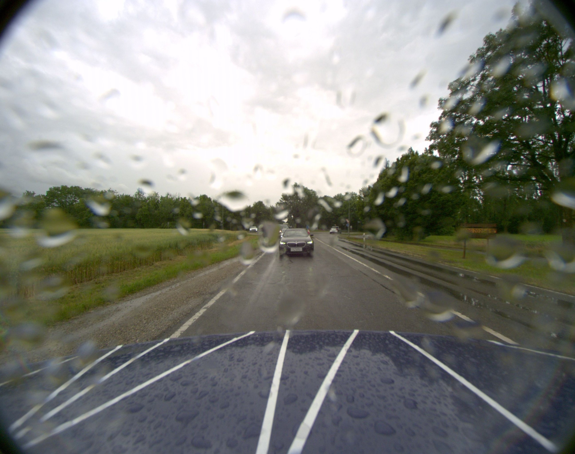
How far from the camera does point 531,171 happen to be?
13712 millimetres

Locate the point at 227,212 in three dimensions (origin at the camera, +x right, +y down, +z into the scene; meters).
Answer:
(-19.68, -5.39, 64.80)

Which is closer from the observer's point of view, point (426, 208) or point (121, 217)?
point (426, 208)

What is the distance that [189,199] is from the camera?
70.6 meters

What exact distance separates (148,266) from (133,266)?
2.07ft

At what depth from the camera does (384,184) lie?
942 inches

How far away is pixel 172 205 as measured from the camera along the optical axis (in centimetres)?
7666

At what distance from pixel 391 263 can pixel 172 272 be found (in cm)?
892

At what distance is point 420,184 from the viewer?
20.8 metres

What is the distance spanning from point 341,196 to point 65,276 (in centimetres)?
7769

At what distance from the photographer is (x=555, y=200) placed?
39.3ft

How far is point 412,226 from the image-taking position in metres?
22.1

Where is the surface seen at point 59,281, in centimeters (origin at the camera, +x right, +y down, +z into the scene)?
(-695, 159, 613)

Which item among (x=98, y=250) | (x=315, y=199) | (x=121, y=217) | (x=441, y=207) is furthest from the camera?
(x=121, y=217)

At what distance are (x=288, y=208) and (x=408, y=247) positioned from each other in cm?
3485

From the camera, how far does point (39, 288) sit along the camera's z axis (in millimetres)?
5615

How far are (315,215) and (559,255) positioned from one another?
40549 millimetres

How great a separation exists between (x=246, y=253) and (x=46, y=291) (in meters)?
8.20

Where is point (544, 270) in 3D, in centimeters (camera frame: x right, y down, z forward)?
(1010, 161, 797)

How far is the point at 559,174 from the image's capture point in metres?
11.3

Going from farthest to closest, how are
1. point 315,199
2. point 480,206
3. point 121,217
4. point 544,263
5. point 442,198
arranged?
point 121,217 → point 480,206 → point 315,199 → point 442,198 → point 544,263

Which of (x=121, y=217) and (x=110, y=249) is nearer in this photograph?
(x=110, y=249)

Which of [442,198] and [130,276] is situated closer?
[130,276]
